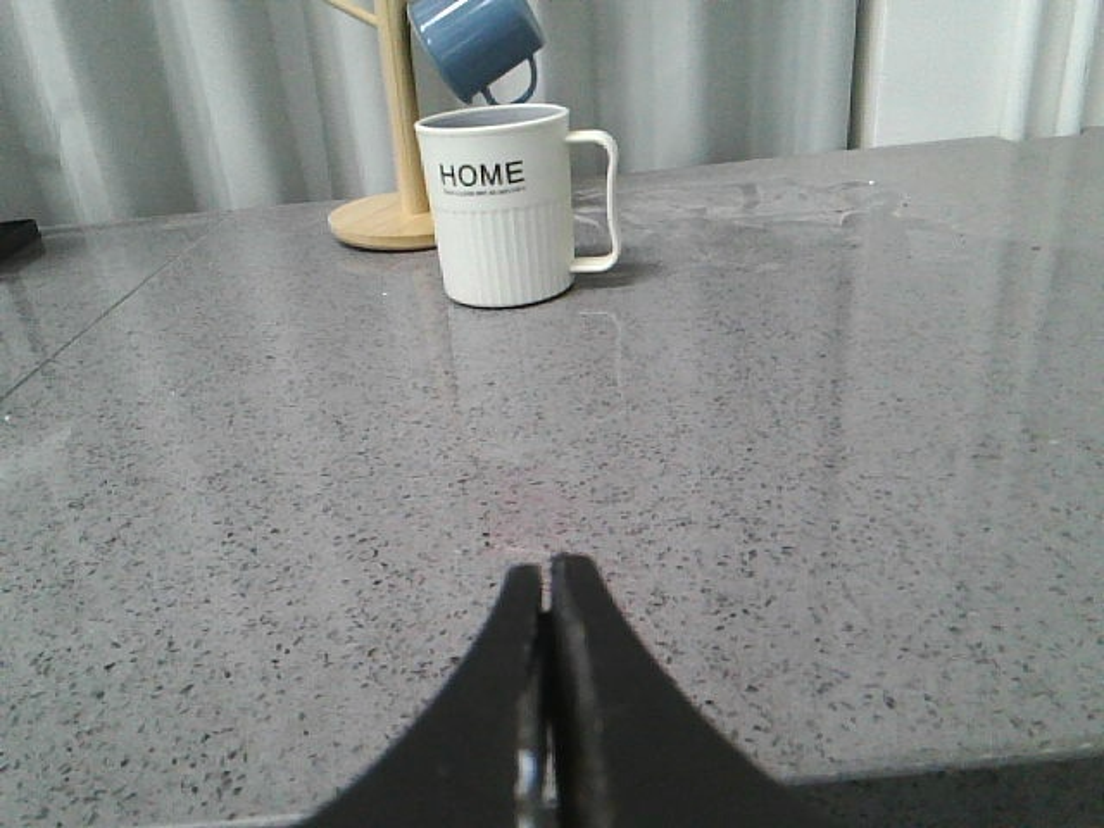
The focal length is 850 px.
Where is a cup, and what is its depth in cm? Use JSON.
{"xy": [495, 164], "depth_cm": 43.0}
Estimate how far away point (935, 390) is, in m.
0.34
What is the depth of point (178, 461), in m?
0.34
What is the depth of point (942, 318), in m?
0.41
